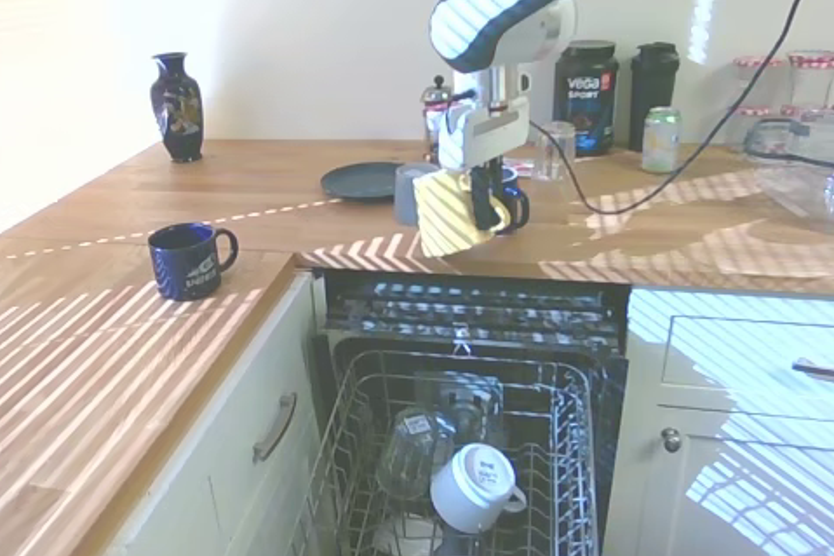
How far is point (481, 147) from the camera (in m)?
0.912
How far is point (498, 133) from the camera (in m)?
0.945
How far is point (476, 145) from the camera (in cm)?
90.2
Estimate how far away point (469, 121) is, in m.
0.881
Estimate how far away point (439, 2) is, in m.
0.777
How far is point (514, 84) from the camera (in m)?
0.910
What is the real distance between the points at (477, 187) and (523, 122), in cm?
12.7
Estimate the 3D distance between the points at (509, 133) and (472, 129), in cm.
9.8
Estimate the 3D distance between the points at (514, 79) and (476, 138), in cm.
9.5
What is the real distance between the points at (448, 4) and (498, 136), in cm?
24.0
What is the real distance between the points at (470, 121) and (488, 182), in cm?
10.8
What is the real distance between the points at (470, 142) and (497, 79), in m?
0.086
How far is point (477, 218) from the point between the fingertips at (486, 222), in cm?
1.6
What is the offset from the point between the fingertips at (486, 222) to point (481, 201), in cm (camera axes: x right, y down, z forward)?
-1.2, -2.9, -2.4
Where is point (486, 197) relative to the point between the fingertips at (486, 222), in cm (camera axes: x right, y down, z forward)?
-0.7, -3.3, -3.2
